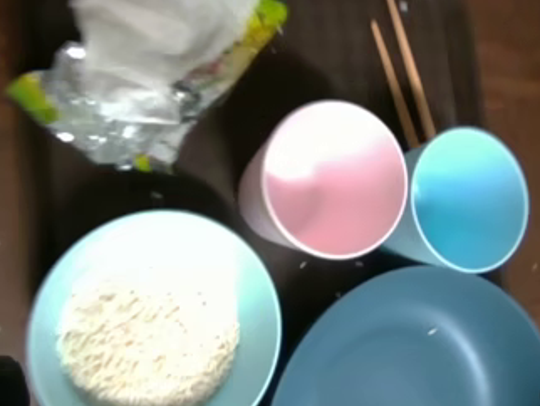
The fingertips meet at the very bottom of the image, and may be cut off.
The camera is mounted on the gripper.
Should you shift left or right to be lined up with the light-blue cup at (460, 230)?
The light-blue cup at (460, 230)? right.

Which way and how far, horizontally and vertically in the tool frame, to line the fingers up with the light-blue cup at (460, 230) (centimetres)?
Go 10.0cm right and 8.7cm down.

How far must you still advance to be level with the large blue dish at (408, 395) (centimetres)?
19.0cm ahead.

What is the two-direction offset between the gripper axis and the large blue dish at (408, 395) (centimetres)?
Shift 7.7cm right and 20.1cm down.

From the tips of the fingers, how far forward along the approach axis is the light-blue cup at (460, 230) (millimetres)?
It's 208mm.

